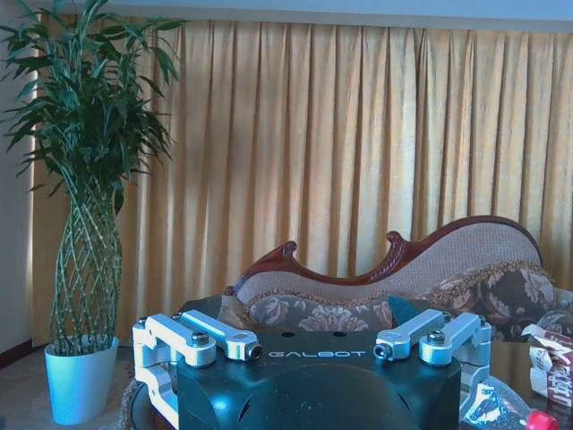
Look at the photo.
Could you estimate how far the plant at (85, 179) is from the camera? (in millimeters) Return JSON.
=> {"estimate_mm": 1725}
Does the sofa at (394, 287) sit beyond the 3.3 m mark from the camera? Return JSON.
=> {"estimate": false}
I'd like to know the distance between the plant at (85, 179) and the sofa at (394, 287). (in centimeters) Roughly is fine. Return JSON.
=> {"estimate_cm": 165}
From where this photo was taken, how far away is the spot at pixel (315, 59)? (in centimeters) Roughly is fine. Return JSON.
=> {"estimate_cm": 242}
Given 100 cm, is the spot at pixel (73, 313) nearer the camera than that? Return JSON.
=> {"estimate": false}
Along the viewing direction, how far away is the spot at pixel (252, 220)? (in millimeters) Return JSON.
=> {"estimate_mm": 2490}
